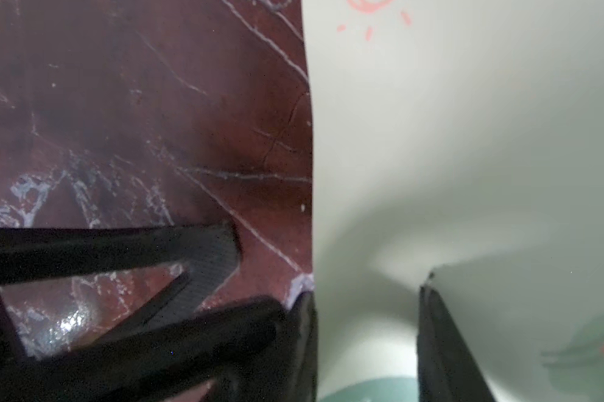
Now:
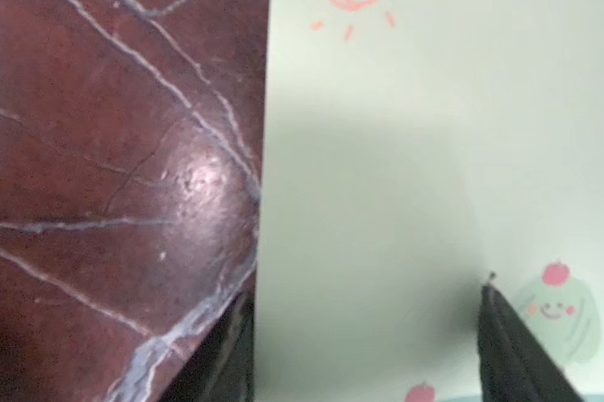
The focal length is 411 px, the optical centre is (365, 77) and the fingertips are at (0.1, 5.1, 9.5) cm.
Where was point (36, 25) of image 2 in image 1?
[209, 25]
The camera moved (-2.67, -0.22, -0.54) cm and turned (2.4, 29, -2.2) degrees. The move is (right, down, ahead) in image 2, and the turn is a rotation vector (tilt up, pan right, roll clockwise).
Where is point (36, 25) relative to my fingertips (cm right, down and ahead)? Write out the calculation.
Same point in image 1: (209, 25)
Lens distortion: small
Corrected for the turn = (209, 25) rotated by (-2.4, -29, 2.2) degrees = (-115, 10)
Parallax in x = -115 - 36 = -151 px
Pixels from centre = -115 - 365 = -480 px
Depth = (focal length * move right - pixels from centre * move ahead) / parallax = (411 * (-2.67) - (-480) * (-0.54)) / (-151) = (-1097.37 - 259.2) / (-151) = -1356.57 / (-151) = 9.0 cm
Right of the camera = (x - centre x) * depth / focal length = (36 - 365) * 9.0 / 411 = -7.2 cm
Down from the camera = (y - centre y) * depth / focal length = (25 - 77) * 9.0 / 411 = -1.1 cm
Offset = (right, down, depth) - fingertips = (-7.2, -1.1, 9.0) - (0.1, 5.1, 9.5) = (-7.3, -6.2, -0.5) cm
If I closed now, would that point be between the fingertips? no
